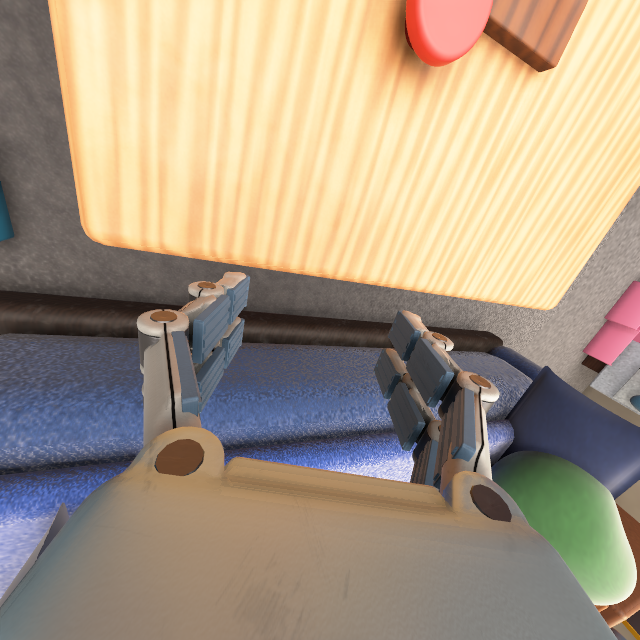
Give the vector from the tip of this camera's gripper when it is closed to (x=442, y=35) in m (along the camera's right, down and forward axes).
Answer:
(0.079, -0.190, 0.012)

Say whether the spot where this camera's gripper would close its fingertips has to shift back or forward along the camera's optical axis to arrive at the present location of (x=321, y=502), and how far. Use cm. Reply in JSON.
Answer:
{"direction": "back", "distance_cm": 10.5}

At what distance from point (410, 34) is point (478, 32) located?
4.5cm

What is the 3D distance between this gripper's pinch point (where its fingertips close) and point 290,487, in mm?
104

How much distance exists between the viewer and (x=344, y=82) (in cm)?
18.6

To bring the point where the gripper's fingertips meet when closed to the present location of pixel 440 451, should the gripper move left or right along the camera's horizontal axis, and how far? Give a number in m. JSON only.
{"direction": "right", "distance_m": 0.040}

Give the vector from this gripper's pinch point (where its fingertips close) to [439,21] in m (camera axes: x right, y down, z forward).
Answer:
(0.075, -0.194, 0.008)

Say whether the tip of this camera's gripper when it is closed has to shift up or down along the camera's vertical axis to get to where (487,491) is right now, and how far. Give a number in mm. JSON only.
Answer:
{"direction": "down", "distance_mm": 26}

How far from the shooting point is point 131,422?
20.03 inches

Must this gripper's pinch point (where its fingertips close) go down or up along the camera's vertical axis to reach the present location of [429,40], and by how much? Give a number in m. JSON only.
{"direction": "up", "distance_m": 0.186}

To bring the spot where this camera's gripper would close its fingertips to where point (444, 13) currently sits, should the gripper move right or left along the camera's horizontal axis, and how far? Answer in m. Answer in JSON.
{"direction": "right", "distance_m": 0.078}

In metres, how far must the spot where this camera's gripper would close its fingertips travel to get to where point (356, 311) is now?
1.05

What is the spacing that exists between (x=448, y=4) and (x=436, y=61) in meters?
0.02

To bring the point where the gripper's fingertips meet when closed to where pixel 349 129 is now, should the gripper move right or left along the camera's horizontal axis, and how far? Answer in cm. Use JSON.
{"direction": "right", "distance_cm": 2.5}

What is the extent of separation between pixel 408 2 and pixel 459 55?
0.04 metres

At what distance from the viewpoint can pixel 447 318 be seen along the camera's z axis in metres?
1.39

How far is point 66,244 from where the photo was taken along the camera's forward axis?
2.463ft

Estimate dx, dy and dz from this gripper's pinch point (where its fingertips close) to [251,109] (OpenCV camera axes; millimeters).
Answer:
(-46, -157, 29)

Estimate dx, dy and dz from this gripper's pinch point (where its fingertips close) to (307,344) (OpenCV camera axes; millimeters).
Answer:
(-46, 83, 816)

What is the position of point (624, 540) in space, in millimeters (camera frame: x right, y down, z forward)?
(747, 541, 622)
